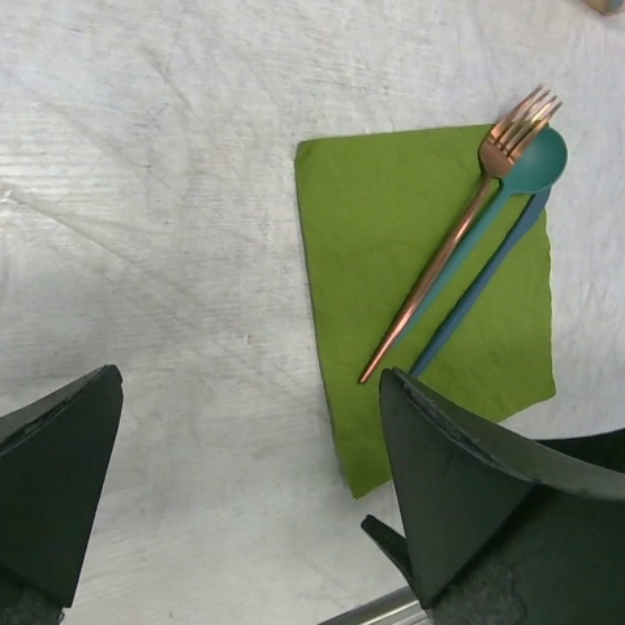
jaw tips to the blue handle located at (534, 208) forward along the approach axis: 198 mm
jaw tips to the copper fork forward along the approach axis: 213 mm
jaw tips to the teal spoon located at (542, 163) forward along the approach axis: 206 mm
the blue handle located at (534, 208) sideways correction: Right 182 mm
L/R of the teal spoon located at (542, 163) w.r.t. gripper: Right
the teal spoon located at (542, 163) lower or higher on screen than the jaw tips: Higher
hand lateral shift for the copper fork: Right 155 mm
